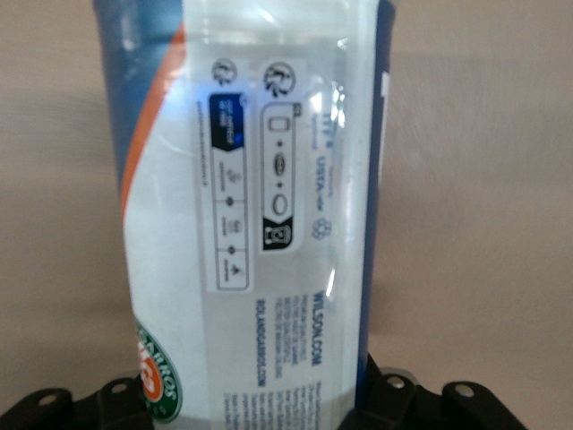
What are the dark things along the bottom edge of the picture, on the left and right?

They are the black jaws of a gripper.

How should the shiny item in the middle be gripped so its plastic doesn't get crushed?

Gently, by its sides

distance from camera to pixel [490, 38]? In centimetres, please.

15 cm

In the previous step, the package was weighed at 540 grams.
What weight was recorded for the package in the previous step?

The package was recorded at 540 grams.

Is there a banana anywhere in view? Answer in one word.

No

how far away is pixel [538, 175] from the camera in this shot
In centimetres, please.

16 cm

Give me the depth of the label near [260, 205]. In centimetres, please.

8 cm

